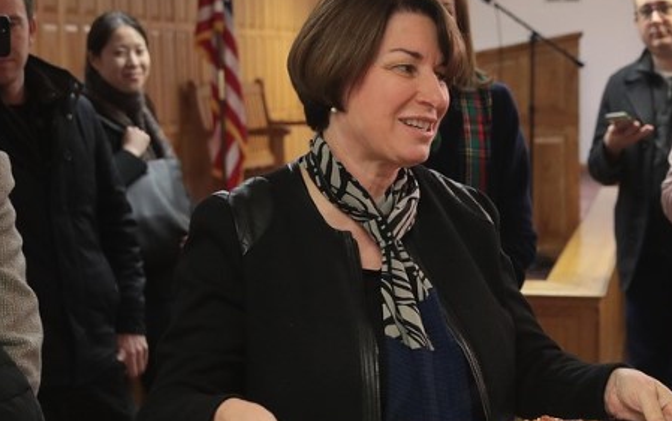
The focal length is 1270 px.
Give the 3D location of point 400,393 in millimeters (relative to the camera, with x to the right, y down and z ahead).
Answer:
(86, 244, 1698)

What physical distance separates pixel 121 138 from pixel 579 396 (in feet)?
8.35

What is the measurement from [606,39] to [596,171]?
1303cm

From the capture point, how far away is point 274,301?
171 cm

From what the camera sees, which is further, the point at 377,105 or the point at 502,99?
the point at 502,99

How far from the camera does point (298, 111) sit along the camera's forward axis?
1074cm

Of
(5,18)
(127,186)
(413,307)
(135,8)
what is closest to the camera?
(413,307)

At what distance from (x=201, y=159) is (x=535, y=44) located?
8.16 feet

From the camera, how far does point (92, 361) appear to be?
9.79 ft

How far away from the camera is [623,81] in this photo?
14.3 feet

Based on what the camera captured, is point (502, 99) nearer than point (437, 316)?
No

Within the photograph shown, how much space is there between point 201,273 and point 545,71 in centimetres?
740

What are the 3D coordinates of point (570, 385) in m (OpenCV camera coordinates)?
(0.33, 0.25, 1.78)

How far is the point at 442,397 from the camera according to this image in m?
1.72

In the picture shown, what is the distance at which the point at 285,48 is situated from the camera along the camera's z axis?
1045 centimetres

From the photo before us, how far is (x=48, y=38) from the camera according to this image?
20.2 feet

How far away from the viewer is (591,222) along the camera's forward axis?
7804mm

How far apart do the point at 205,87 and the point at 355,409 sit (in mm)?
6535

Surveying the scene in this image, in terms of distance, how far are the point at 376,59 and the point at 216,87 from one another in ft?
16.3

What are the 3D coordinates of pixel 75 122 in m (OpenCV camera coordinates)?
(-0.62, -0.21, 3.03)

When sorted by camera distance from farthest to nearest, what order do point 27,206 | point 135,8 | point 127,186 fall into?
point 135,8
point 127,186
point 27,206

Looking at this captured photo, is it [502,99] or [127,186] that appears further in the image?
[127,186]

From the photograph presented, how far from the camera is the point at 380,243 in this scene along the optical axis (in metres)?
1.78
